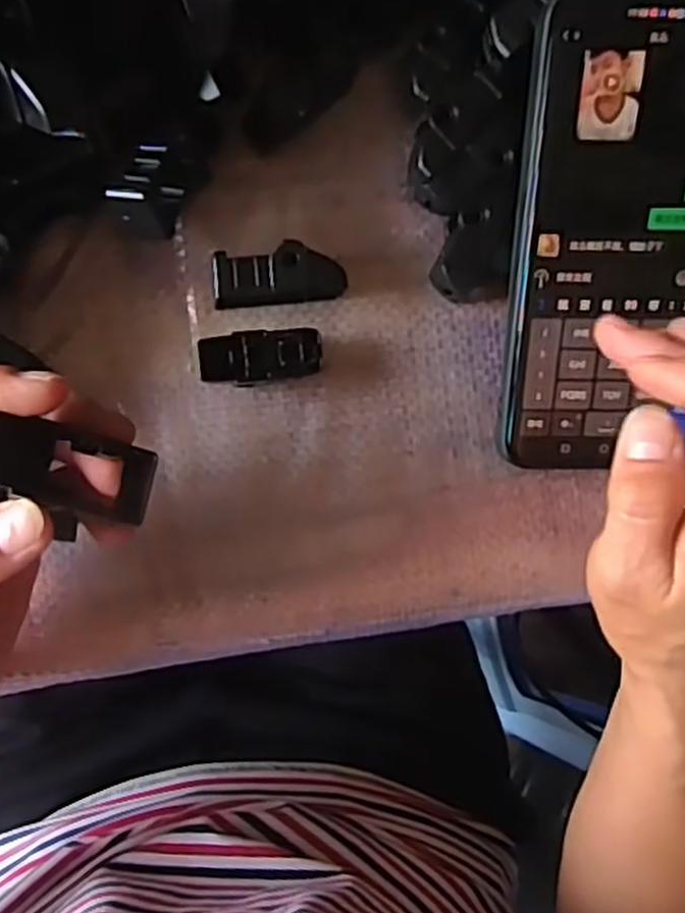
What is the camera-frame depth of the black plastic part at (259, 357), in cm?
29.9
